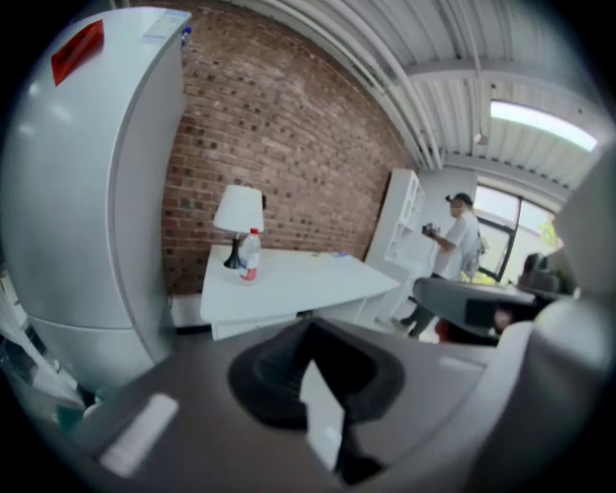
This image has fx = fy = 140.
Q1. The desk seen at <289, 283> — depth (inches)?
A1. 25.2

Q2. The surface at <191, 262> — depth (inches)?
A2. 29.9

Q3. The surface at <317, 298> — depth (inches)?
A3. 23.2

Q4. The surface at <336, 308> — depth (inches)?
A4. 41.2

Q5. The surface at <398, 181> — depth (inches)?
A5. 61.0

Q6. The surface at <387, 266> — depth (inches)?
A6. 64.9

